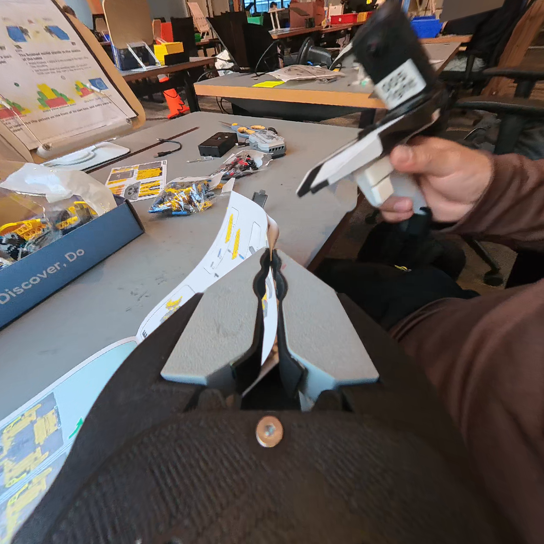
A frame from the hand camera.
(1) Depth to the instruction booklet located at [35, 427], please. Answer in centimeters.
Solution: The camera is 18.1 cm from the instruction booklet located at [35, 427].
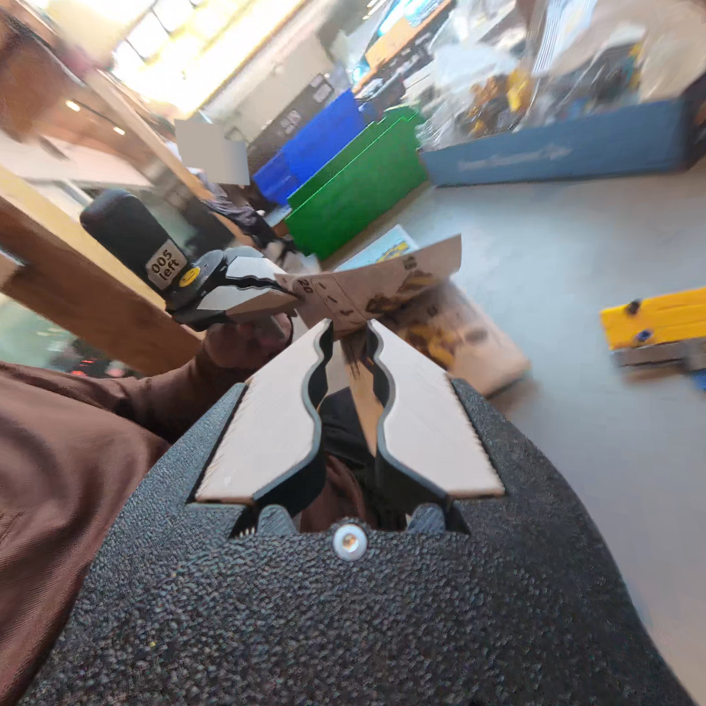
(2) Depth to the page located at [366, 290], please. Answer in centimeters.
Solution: The camera is 20.1 cm from the page located at [366, 290].
